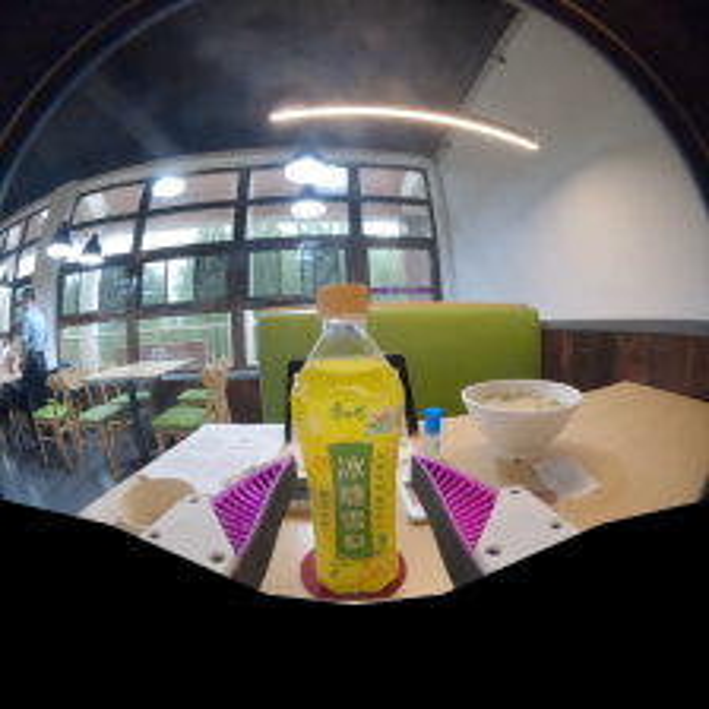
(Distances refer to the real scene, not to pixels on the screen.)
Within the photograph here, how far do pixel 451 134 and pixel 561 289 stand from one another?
80.48 inches

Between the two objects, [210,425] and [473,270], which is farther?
[473,270]

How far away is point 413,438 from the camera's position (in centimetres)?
48.2

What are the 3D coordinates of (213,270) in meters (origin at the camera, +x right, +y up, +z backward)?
(-1.519, 0.877, -2.576)

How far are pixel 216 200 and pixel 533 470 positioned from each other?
337.7cm

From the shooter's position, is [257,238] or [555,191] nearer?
[555,191]

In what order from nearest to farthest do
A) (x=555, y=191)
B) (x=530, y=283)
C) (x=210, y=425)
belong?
1. (x=210, y=425)
2. (x=555, y=191)
3. (x=530, y=283)

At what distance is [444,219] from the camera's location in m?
2.600

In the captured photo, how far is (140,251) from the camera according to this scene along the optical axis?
7.511 feet

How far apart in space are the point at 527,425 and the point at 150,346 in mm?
3387

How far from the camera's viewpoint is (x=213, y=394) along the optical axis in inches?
65.97

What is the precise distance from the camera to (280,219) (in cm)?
263.3

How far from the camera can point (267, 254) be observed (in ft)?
8.730

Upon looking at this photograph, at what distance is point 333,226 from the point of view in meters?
2.730

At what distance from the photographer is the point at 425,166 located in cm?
263.6

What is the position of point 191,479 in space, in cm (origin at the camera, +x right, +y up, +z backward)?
(-23.7, -18.2, -31.4)

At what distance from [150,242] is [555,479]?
3.673 metres

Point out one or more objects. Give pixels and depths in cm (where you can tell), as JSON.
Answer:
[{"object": "white bowl", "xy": [520, 413], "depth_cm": 28.5}, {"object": "tan table", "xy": [634, 444]}, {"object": "white sheet", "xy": [210, 454], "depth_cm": 41.3}, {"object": "dark red round coaster", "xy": [308, 574]}, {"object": "clear plastic bottle", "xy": [349, 444]}]
